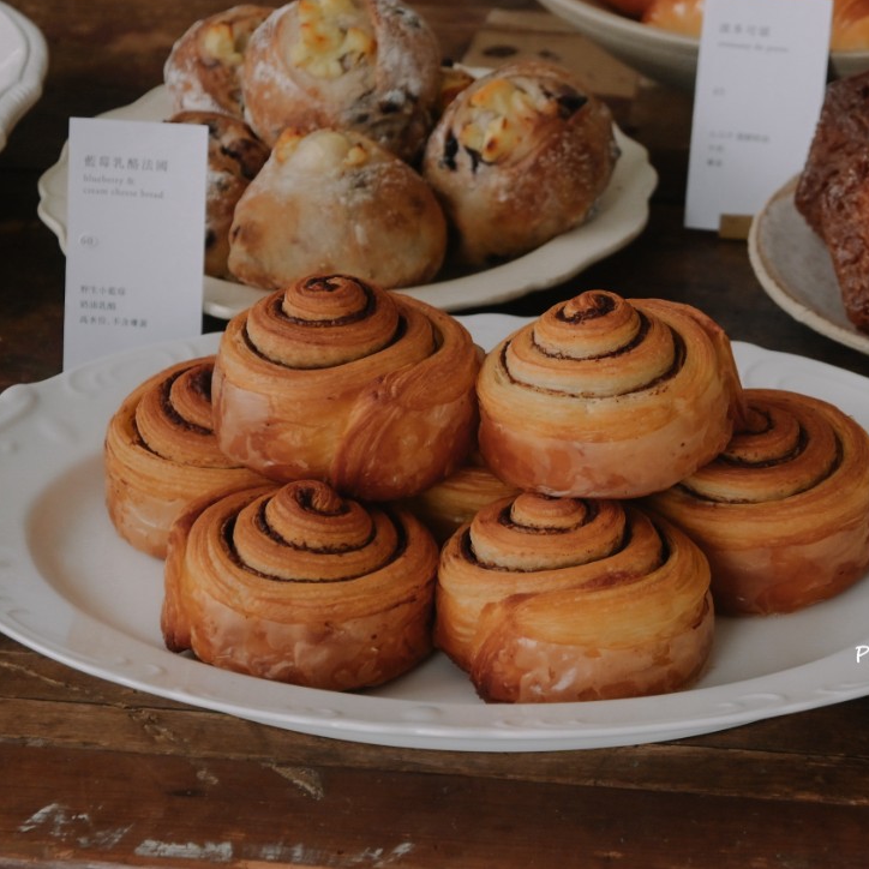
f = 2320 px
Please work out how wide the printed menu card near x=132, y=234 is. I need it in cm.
4.7 centimetres

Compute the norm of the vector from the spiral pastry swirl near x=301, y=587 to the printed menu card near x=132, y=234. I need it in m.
0.225 metres

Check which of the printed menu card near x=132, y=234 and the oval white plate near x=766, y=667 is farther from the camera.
The printed menu card

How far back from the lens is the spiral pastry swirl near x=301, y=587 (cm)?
65.1 centimetres

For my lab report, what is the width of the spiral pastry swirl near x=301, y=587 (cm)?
7.6 centimetres

